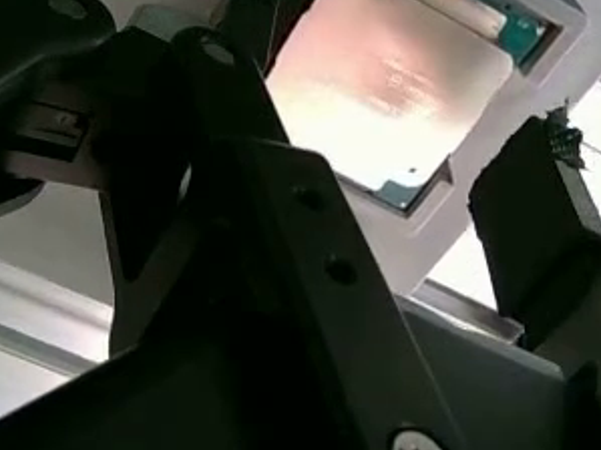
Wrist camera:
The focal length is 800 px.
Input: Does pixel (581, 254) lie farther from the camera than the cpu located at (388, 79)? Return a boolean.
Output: false
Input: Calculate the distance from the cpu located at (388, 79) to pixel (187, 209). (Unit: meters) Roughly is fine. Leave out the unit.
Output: 0.07
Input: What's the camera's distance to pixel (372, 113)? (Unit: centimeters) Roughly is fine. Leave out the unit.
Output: 17
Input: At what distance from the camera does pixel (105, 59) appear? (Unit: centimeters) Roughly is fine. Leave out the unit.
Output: 10
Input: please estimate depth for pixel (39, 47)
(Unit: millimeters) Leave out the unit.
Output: 95
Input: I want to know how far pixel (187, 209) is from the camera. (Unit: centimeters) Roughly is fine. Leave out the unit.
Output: 10
